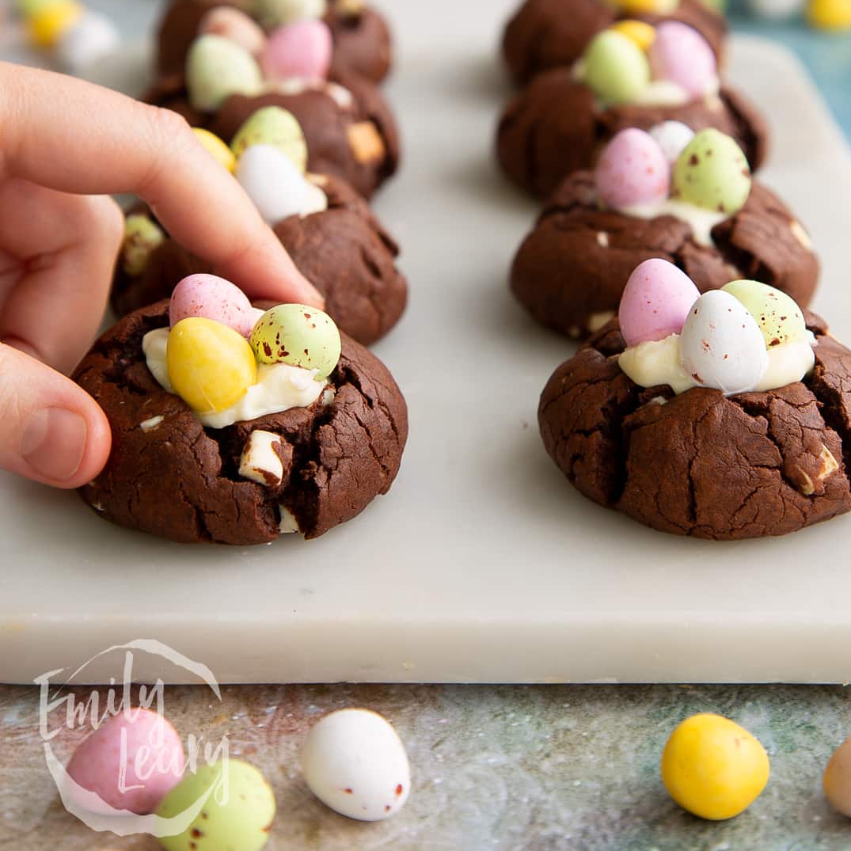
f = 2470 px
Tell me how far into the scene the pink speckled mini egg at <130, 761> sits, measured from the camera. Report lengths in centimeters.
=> 45.2 cm
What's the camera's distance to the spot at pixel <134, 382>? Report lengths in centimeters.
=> 50.8 cm
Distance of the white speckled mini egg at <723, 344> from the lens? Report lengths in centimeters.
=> 49.6 cm
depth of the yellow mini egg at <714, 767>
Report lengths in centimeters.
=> 45.2 cm
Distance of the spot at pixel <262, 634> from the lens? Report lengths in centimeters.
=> 47.8 cm
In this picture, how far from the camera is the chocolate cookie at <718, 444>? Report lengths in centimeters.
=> 49.6 cm
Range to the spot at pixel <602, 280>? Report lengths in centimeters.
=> 56.6 cm
